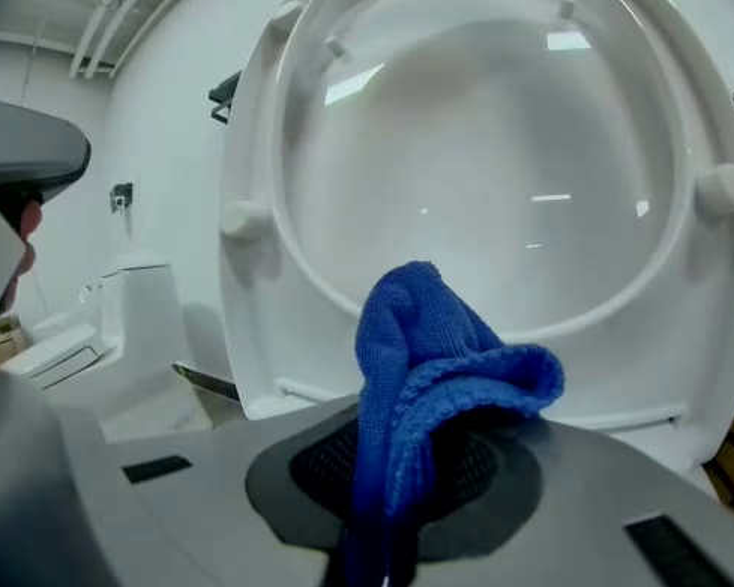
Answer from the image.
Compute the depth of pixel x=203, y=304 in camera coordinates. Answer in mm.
~848 millimeters.
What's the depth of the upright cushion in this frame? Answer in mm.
No upright cushion visible.
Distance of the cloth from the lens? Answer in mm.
~86 millimeters.
